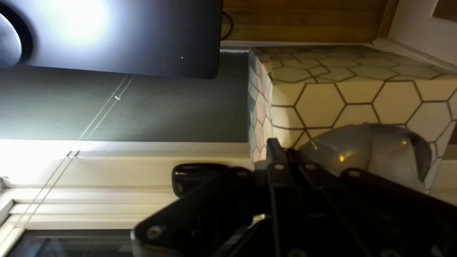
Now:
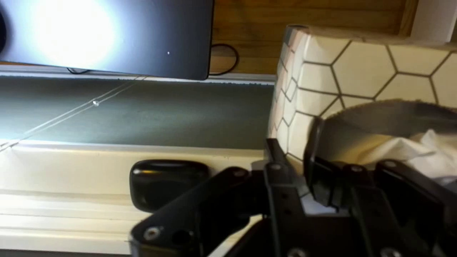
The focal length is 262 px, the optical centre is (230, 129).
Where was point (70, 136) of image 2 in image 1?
[103, 130]
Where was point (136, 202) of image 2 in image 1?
[176, 192]
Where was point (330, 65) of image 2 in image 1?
moved
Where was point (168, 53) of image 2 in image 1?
[182, 57]
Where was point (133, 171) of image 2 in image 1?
[174, 172]
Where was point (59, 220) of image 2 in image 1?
[122, 206]
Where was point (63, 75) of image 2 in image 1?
hidden
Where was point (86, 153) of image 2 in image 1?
[136, 159]
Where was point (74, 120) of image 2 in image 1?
[99, 111]
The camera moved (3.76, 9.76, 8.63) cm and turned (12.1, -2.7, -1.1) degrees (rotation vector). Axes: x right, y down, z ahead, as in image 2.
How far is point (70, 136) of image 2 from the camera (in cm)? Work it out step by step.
Match in image 1: (103, 130)
Lens distortion: small
With the camera's turn undone = (103, 130) rotated by (-12.1, 2.7, 1.1) degrees = (115, 183)
Shift in y = 183 - 136 = 47 px
Pixels from centre = 183 - 129 = 54 px
Depth = (focal length * move down - pixels from centre * move ahead) / shift = (262 * 9.76 - 54 * 8.63) / 47 = (2557.12 - 466.02) / 47 = 2091.1 / 47 = 44.5 cm
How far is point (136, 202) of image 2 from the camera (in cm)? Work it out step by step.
Match in image 1: (176, 192)
Lens distortion: small
With the camera's turn undone = (176, 192) rotated by (-12.1, 2.7, 1.1) degrees = (183, 253)
Shift in y = 253 - 202 = 51 px
Pixels from centre = 253 - 129 = 124 px
Depth = (focal length * move down - pixels from centre * move ahead) / shift = (262 * 9.76 - 124 * 8.63) / 51 = (2557.12 - 1070.12) / 51 = 1487 / 51 = 29.2 cm
